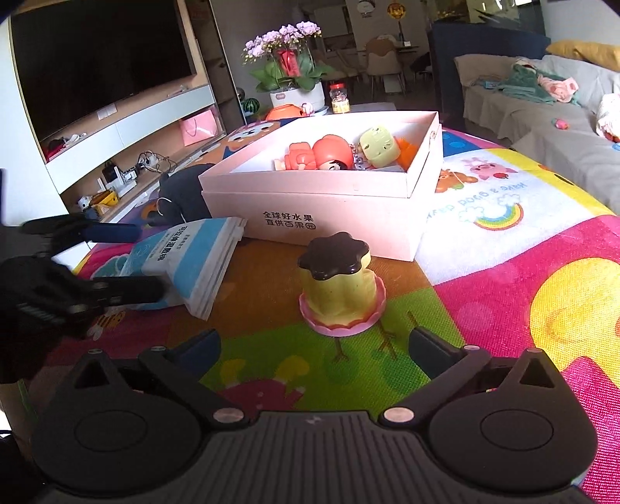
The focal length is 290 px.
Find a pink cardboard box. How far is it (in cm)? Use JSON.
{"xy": [329, 202], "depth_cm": 20.1}
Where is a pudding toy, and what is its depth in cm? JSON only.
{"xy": [339, 285], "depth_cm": 15.1}
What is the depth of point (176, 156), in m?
2.086
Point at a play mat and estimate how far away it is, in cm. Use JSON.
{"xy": [523, 279], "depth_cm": 16.0}
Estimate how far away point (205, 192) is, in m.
0.254
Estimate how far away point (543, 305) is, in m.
0.140
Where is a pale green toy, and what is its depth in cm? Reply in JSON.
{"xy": [378, 147], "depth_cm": 29.8}
